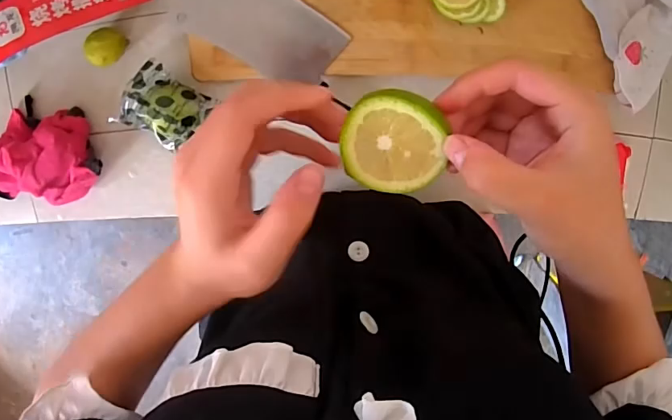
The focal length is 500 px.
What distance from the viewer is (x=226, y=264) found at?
0.22 m

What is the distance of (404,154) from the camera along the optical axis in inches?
8.76

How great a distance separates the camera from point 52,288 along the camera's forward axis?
1637mm

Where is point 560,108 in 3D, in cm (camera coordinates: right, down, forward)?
(10.0, -4.8, 20.2)

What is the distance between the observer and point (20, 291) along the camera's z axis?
164.6 centimetres

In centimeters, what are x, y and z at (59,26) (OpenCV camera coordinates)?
(-26.8, -19.3, 41.4)

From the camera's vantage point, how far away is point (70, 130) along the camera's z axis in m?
0.50

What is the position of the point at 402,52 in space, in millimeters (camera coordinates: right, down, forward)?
(70, -165, 495)

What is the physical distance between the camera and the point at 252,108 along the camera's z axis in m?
0.20

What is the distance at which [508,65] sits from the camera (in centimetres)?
20.7

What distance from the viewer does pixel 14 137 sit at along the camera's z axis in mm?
503

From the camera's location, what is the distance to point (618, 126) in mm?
540

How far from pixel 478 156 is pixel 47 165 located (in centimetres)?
47.7
